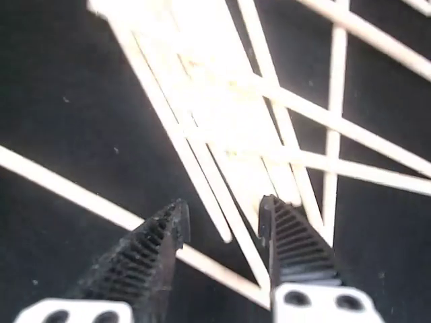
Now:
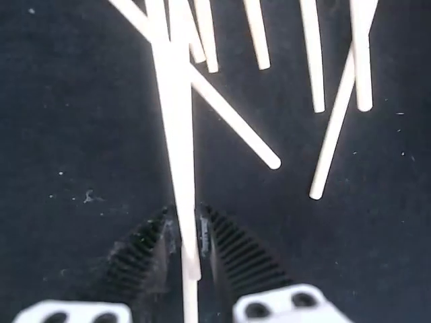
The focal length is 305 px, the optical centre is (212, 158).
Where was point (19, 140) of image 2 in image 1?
out of view
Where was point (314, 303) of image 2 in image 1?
on the gripper
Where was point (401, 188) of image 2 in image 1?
out of view
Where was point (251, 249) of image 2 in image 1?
on the gripper
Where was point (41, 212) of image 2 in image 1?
out of view
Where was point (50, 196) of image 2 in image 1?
out of view
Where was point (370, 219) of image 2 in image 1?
out of view
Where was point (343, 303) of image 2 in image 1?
out of view
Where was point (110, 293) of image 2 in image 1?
on the gripper
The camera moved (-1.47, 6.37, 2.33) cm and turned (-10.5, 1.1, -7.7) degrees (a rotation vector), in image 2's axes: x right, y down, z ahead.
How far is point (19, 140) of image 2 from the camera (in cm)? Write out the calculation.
Same point in image 1: out of view, so can't triangulate
Depth ≈ 11.9 cm
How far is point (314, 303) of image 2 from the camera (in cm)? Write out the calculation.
Same point in image 1: it moves with the camera, so can't triangulate
Depth ≈ 7.5 cm
